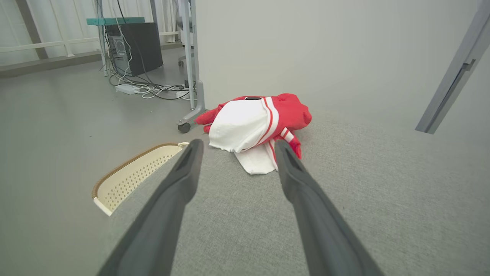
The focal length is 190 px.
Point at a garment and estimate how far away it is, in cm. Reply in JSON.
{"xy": [252, 122], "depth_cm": 28.4}
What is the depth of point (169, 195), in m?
0.069
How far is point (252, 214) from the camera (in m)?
0.212
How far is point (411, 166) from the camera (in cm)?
28.2
